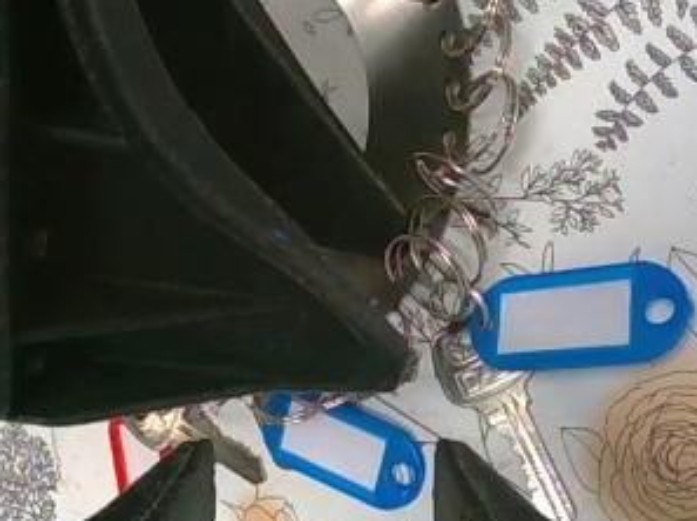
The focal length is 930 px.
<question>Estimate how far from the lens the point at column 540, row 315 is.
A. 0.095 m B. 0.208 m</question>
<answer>B</answer>
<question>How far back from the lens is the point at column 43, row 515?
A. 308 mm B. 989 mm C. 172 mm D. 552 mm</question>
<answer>A</answer>
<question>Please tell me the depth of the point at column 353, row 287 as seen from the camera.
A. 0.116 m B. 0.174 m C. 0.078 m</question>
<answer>B</answer>
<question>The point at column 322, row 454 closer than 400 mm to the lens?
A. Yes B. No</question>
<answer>A</answer>
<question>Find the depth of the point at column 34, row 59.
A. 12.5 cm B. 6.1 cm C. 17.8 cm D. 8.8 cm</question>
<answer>A</answer>
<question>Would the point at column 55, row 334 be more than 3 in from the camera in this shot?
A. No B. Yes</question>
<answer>B</answer>
